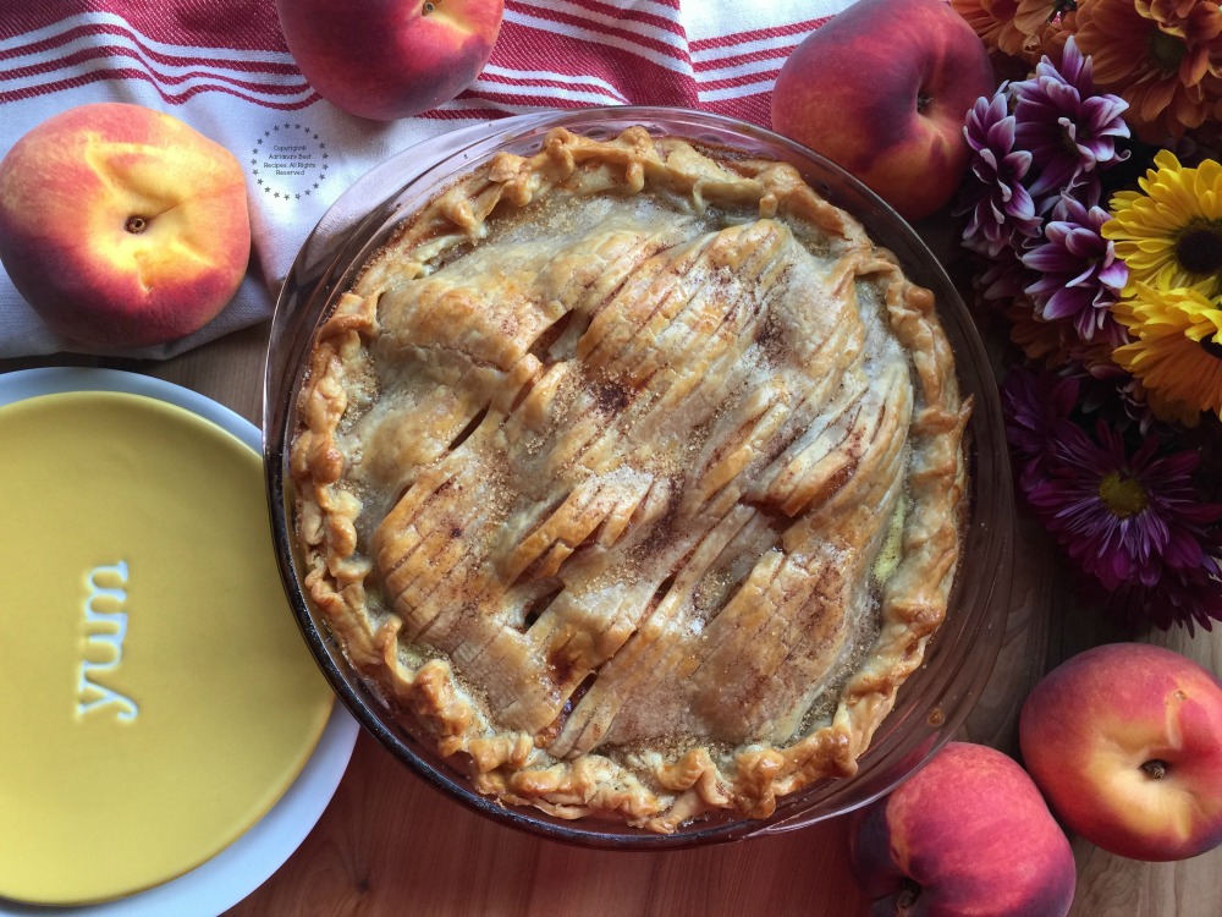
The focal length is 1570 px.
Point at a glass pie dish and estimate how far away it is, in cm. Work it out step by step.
Position in the image: (979, 523)
Endpoints: (307, 242), (979, 688)
Apparent size = √((979 − 307)² + (688 − 242)²) = 807 px
Actual size ≈ 26.0 cm
Distance = focal length × actual size ÷ apparent size = 1570 × 26.0 ÷ 807 = 50.6 cm
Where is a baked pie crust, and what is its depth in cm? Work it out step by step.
Position in the image: (633, 479)
Endpoints: (516, 157), (760, 817)
Apparent size = √((760 − 516)² + (817 − 157)²) = 704 px
Actual size ≈ 21.2 cm
Distance = focal length × actual size ÷ apparent size = 1570 × 21.2 ÷ 704 = 47.3 cm
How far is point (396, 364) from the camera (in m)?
0.48
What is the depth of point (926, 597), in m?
0.48
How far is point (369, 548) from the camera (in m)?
0.47
